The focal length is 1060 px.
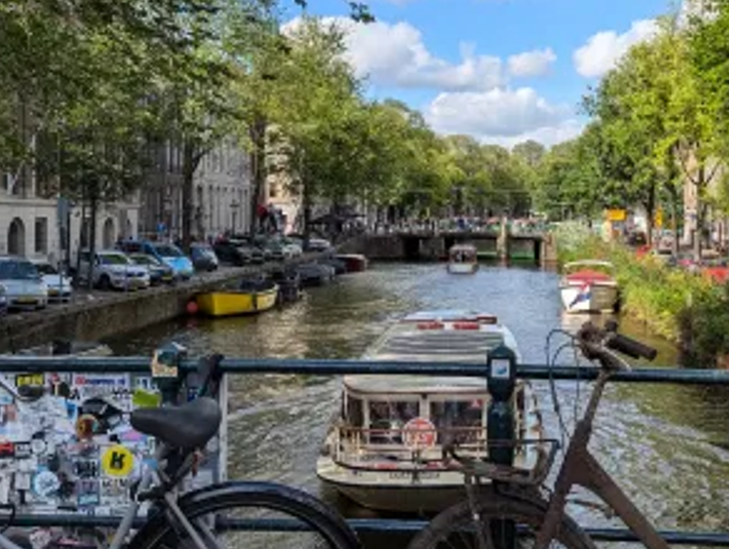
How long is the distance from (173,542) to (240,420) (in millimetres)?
15233

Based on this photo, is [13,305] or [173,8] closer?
[173,8]

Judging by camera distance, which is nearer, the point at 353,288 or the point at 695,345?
the point at 695,345

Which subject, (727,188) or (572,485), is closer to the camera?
(572,485)

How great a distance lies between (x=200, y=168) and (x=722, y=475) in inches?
2590

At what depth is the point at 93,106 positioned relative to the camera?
432 inches

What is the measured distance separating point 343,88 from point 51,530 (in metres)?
61.9

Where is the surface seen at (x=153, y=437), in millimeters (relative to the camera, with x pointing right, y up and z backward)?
(-723, -560, -3692)

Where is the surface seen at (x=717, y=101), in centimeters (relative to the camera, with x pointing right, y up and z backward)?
(757, 372, -2227)

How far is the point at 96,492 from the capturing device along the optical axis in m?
4.03

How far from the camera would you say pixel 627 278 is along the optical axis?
38293 mm

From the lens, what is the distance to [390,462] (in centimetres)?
1136

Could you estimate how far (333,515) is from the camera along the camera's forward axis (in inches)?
140

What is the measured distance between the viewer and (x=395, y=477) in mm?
11261

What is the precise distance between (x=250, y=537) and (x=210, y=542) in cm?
24

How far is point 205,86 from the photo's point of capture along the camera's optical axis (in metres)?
10.5

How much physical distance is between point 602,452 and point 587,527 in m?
11.9

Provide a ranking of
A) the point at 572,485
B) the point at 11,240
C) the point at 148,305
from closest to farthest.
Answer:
the point at 572,485 < the point at 148,305 < the point at 11,240

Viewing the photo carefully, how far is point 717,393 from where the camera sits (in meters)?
20.0

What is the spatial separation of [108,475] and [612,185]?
192 ft

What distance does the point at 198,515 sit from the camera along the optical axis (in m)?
3.55

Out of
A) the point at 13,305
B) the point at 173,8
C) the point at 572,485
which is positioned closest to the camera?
the point at 572,485

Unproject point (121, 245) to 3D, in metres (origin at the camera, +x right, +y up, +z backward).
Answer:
(-10.84, 1.30, -47.68)
